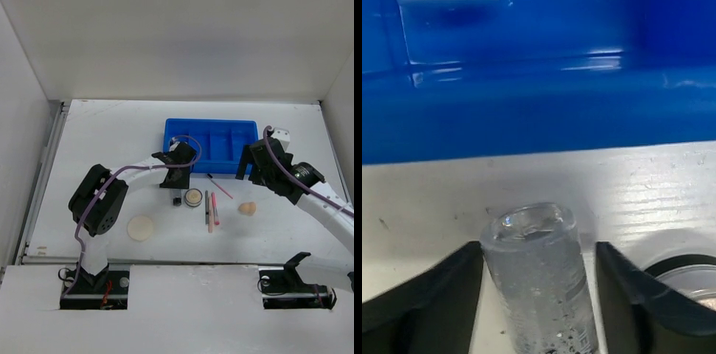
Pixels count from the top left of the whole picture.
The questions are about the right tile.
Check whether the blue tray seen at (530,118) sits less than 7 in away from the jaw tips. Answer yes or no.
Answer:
Yes
